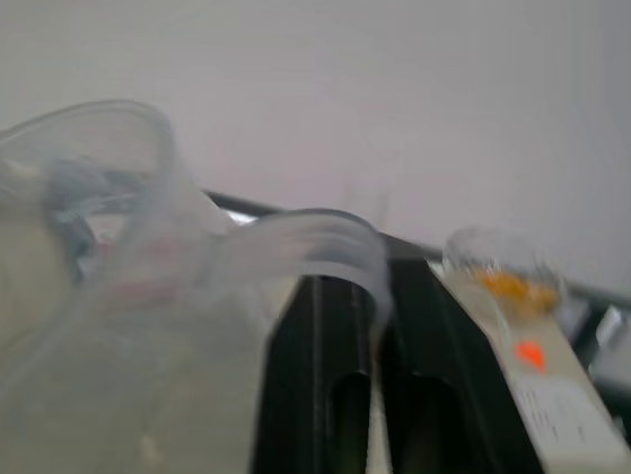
estimated depth of the surface at (497, 362) (cm) = 6.6
distance from the surface at (497, 362) to the surface at (444, 264) (cm) = 59.9
the surface at (334, 243) depth (from camera) (cm) = 7.9
